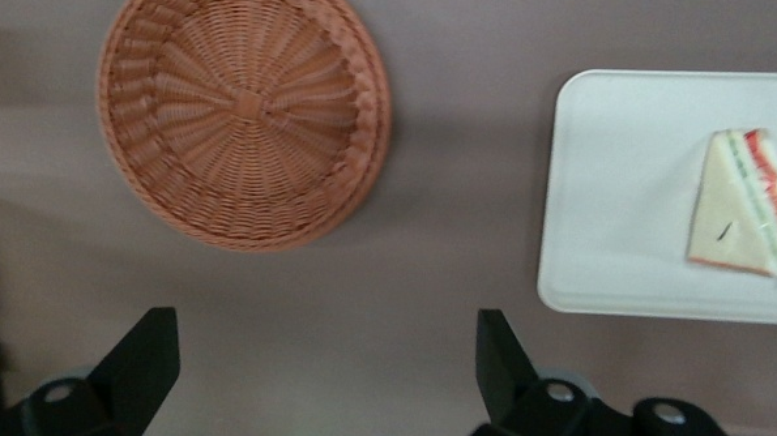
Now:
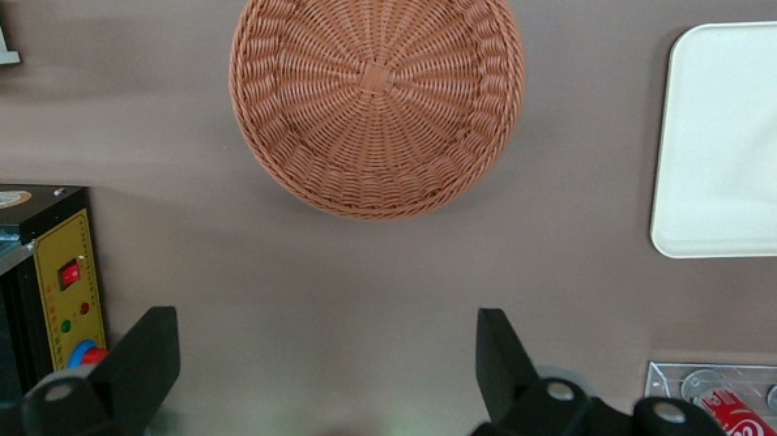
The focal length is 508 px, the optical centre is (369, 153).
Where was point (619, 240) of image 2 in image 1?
[506, 288]
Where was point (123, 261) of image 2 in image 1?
[10, 271]
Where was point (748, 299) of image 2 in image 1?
[642, 359]
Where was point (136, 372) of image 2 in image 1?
on the gripper
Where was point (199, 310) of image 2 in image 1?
[83, 325]
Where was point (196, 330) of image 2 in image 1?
[81, 345]
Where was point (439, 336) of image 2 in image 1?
[322, 371]
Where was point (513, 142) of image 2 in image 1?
[395, 179]
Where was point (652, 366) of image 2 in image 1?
hidden
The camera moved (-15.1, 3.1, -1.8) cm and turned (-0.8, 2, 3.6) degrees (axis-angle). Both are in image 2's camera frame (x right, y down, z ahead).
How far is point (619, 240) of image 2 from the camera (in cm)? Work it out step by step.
Same point in image 1: (506, 288)
Lens distortion: small
Corrected for the turn = (506, 288) rotated by (0.8, -2, -3.6) degrees = (495, 271)
Disparity in x = 495 - 619 = -124 px
Pixels from centre = 495 - 369 = 126 px
Depth = (focal length * move right - pixels from centre * move ahead) / disparity = (508 * (-15.1) - 126 * (-1.8)) / (-124) = (-7670.8 - (-226.8)) / (-124) = -7444 / (-124) = 60.0 cm
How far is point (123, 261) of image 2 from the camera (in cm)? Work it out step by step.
Same point in image 1: (10, 271)
Lens distortion: small
Corrected for the turn = (10, 271) rotated by (0.8, -2, -3.6) degrees = (-8, 290)
Disparity in x = -8 - 123 = -131 px
Pixels from centre = -8 - 369 = -377 px
Depth = (focal length * move right - pixels from centre * move ahead) / disparity = (508 * (-15.1) - (-377) * (-1.8)) / (-131) = (-7670.8 - 678.6) / (-131) = -8349.4 / (-131) = 63.7 cm
